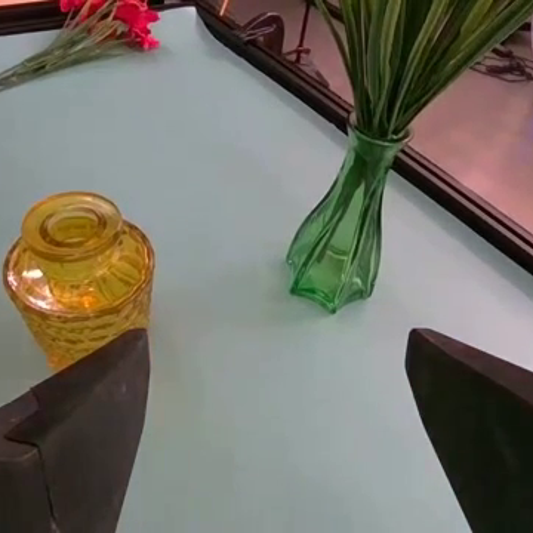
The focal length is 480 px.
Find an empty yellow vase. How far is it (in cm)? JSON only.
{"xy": [77, 274], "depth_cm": 21.6}
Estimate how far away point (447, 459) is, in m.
0.09
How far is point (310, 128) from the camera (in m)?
0.49
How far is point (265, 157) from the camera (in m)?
0.45
